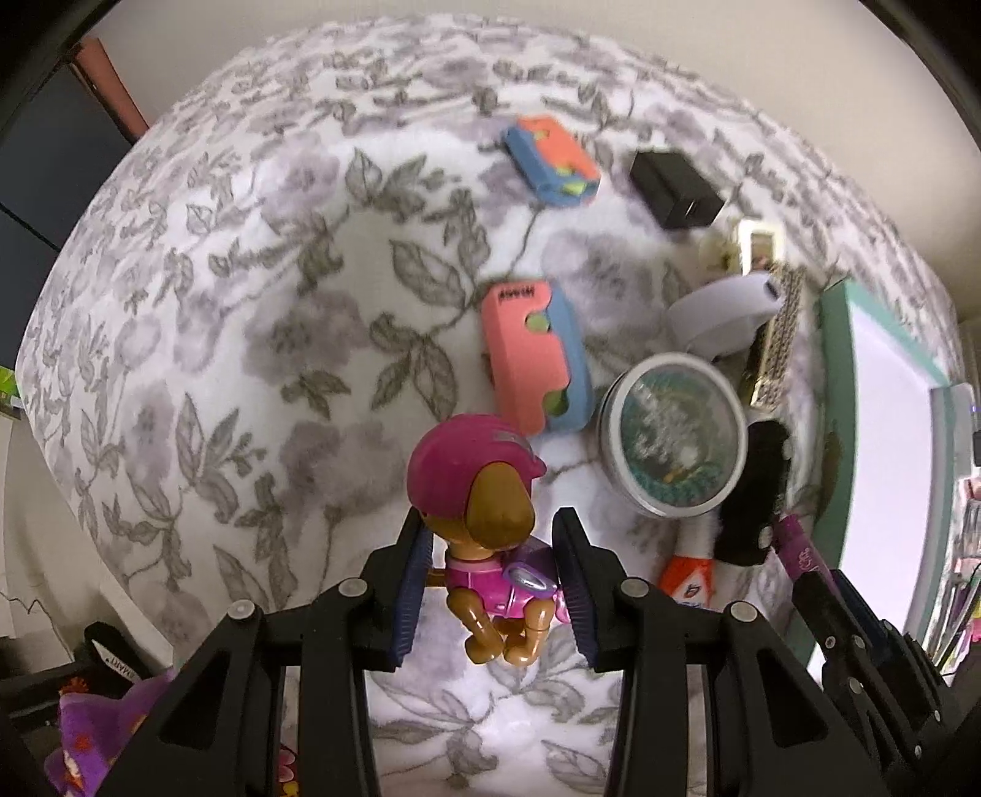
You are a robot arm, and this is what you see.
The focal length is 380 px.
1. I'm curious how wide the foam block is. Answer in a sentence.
The estimated width of the foam block is 0.043 meters.
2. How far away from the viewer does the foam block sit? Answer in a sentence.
The estimated depth of the foam block from the camera is 0.156 meters.
